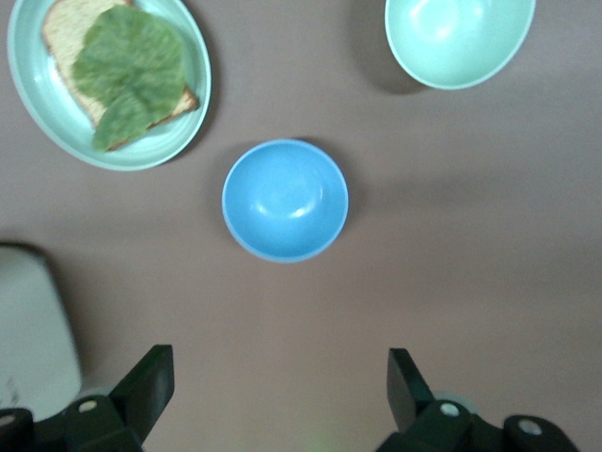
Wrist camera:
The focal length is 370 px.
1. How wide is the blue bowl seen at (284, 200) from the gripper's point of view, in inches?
Approx. 5.4 in.
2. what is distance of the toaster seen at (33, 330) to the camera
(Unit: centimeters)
Approx. 42.5 cm.
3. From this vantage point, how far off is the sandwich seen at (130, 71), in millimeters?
Approx. 364 mm.
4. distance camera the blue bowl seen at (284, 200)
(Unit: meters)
Approx. 0.435 m.
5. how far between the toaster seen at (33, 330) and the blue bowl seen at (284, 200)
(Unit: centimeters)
Approx. 33.3 cm.
